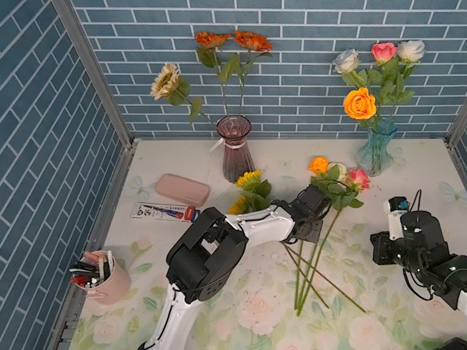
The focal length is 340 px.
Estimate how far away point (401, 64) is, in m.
0.97
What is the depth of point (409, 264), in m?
0.67
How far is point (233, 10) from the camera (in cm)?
91.0
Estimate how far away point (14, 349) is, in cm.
72.6
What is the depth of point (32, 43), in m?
0.79
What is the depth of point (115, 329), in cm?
82.6
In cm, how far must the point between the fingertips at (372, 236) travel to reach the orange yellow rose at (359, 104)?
32.6
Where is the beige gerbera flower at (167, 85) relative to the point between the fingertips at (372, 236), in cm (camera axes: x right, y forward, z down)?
-47.9, -7.3, -35.5
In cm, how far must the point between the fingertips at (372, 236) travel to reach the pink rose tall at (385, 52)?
50.8
